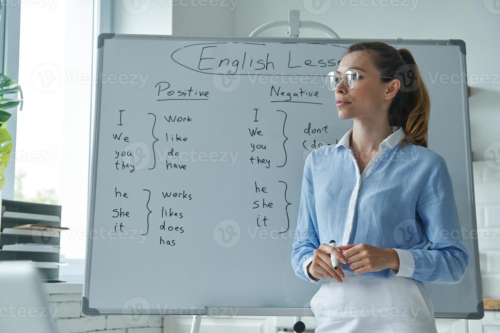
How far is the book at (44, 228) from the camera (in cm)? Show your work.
Opposite edges: (15, 226), (68, 230)
Actual span ≈ 21.3 cm
Apparent span = √((68 − 15)² + (230 − 226)²) = 53 px
Focal length ≈ 470 px
Distance from the camera = focal length × actual span / apparent span = 470 × 21.3 / 53 = 188.9 cm
